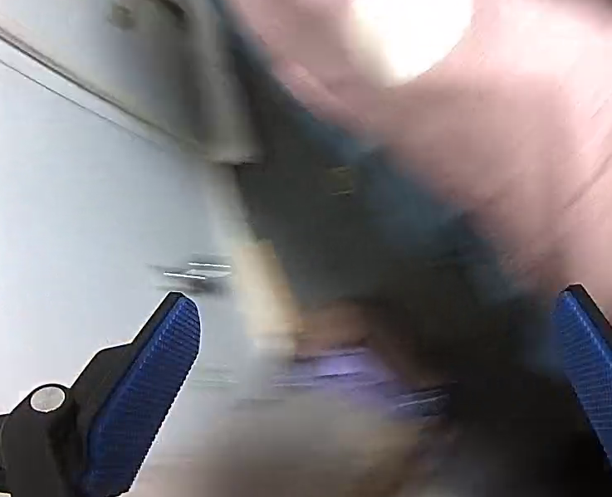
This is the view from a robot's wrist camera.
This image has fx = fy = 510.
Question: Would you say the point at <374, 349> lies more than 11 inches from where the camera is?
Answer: Yes.

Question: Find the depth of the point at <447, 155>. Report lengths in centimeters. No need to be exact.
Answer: 27 centimeters.

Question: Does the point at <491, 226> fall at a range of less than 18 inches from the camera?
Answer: Yes.

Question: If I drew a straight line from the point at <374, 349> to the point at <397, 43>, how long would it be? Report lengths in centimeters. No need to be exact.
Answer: 51 centimeters.

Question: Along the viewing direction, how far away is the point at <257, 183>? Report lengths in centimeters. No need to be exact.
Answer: 90 centimeters.

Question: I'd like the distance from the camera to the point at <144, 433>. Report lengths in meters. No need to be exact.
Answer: 0.09 meters.

